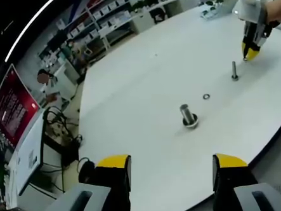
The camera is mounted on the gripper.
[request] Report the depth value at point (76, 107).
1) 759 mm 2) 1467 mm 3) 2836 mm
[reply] 3
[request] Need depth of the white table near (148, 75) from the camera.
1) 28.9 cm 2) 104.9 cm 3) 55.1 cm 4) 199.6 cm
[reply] 3
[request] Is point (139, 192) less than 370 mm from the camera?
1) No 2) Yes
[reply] 2
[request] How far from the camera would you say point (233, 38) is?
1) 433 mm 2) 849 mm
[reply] 1
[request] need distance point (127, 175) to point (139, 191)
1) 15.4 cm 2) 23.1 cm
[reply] 2
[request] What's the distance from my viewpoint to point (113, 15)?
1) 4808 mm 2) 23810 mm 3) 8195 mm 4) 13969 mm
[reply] 1
